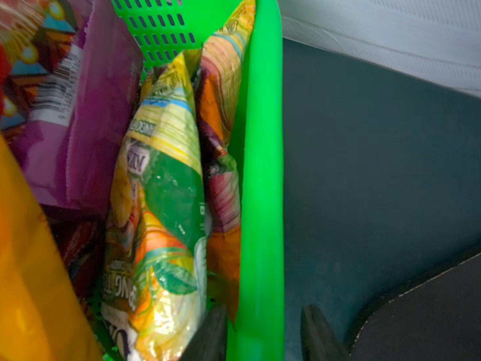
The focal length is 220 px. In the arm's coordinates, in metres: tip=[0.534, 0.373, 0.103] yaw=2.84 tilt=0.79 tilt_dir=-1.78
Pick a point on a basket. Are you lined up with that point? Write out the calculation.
Basket: pixel (170, 26)
Where the gripper would land, going straight down: (256, 320)
Gap right in the image ≈ -0.067 m
Gap up in the image ≈ 0.183 m
Image right, in the arm's axes = (cos(yaw), sin(yaw)) = (cos(2.84), sin(2.84)) = (-0.955, 0.297)
Image up, in the arm's axes = (-sin(yaw), cos(yaw)) = (-0.297, -0.955)
Move = gap right × image right + gap up × image up = -0.067 × (-0.955, 0.297) + 0.183 × (-0.297, -0.955) = (0.010, -0.195) m
New position = tip + move = (0.534, 0.373) + (0.010, -0.195) = (0.544, 0.178) m
Distance to move = √(0.010² + (-0.195)²) = 0.195 m
Lined up (within 0.02 m)? 0.195 ≥ 0.02, so no
